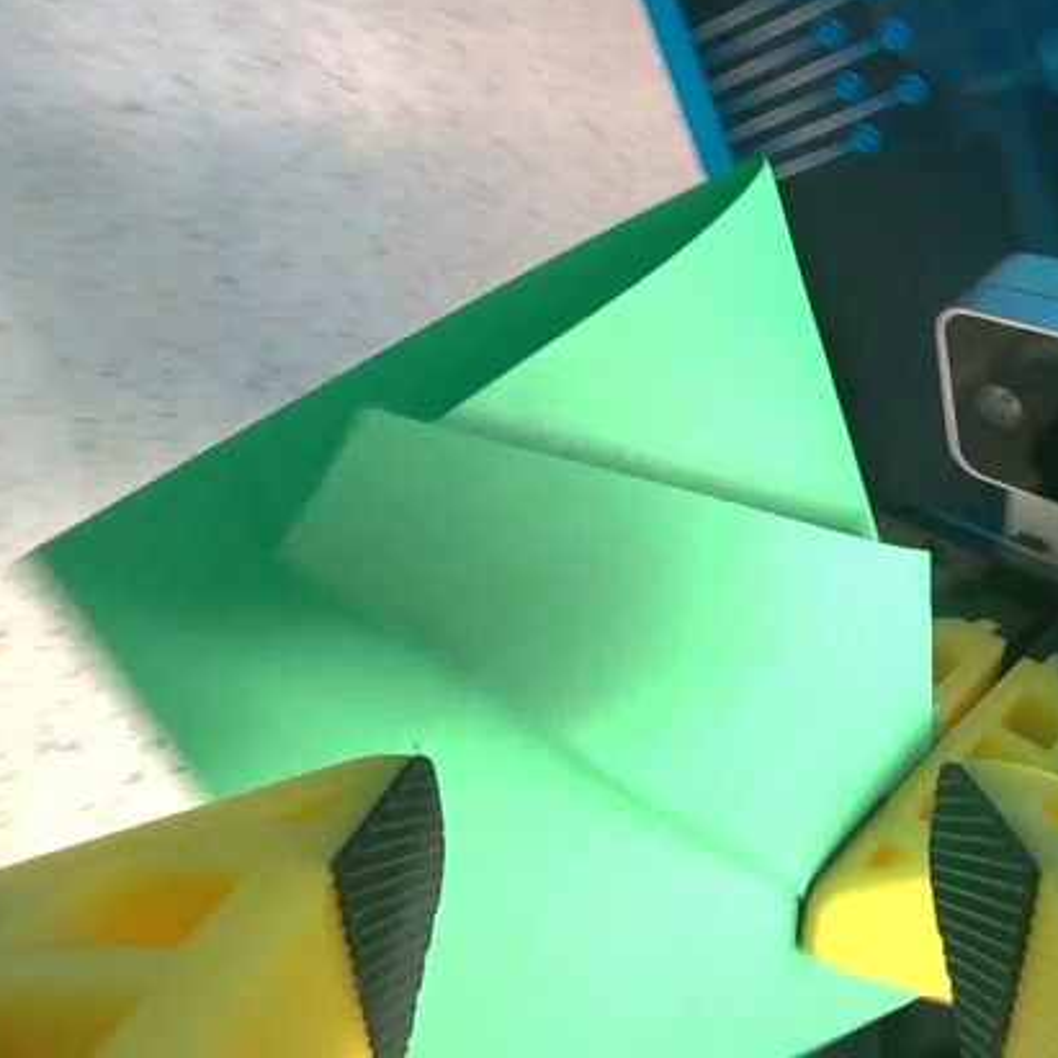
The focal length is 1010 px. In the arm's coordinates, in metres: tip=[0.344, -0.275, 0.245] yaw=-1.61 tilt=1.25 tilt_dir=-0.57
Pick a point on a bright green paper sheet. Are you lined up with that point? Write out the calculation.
Bright green paper sheet: pixel (601, 930)
Spot straight below the gripper: (448, 826)
Gap right in the image ≈ 0.035 m
Gap up in the image ≈ -0.009 m
Image right, in the arm's axes = (cos(yaw), sin(yaw)) = (cos(-1.61), sin(-1.61)) = (-0.039, -0.999)
Image up, in the arm's axes = (-sin(yaw), cos(yaw)) = (0.999, -0.039)
Move = gap right · image right + gap up · image up = 0.035 · (-0.039, -0.999) + (-0.009) · (0.999, -0.039) = (-0.010, -0.035) m
New position = tip + move = (0.344, -0.275) + (-0.010, -0.035) = (0.334, -0.310) m
Length of the move = √((-0.010)² + (-0.035)²) = 0.036 m
Lined up (within 0.02 m)? 0.036 ≥ 0.02, so no
